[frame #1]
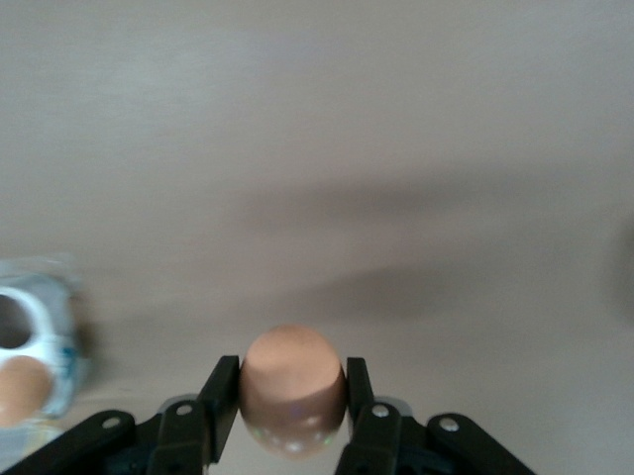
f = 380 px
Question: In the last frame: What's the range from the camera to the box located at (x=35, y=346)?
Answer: The depth is 25.3 centimeters.

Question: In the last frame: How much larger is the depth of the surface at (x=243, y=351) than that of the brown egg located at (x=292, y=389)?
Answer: Approximately 16.9 centimeters.

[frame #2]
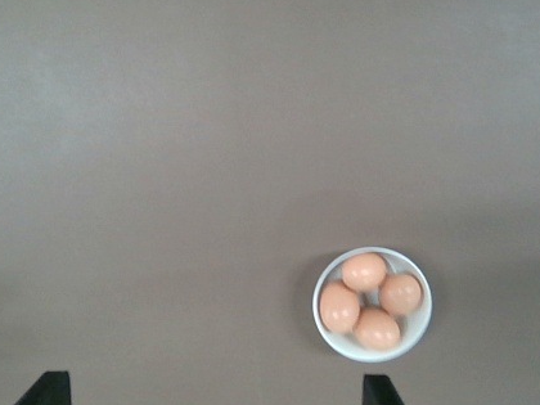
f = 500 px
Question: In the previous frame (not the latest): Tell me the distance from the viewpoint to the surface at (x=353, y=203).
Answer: Roughly 28.2 centimeters.

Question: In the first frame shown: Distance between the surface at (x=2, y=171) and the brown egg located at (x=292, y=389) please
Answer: 25.8 centimeters or so.

